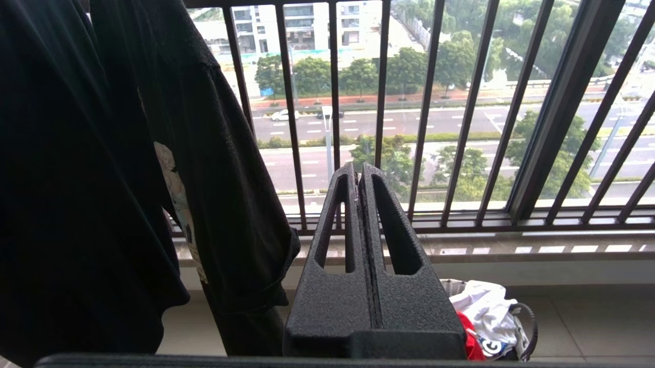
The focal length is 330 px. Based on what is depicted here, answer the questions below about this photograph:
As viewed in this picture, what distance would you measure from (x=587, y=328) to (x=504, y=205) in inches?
20.81

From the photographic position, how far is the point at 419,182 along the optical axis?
44.05 inches

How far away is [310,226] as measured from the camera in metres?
1.192

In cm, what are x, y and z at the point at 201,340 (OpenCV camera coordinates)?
(-46.0, 57.0, 123.3)

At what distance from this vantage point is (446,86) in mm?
898

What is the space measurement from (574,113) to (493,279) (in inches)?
24.75

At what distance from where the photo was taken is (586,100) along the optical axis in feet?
3.078

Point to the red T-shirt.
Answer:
(471, 341)

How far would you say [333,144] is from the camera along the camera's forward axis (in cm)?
100.7

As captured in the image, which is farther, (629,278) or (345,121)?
(629,278)

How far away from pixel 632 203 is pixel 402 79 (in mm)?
934

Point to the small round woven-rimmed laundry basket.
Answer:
(530, 327)

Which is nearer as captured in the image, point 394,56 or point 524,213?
point 394,56

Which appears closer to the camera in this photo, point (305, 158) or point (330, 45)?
point (330, 45)

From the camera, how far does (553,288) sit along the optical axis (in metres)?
1.263

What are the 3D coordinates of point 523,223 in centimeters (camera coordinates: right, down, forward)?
(69.8, 13.0, 117.0)

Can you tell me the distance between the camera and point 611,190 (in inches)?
44.91

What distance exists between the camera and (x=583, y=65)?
0.862 m

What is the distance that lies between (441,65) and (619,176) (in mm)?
769
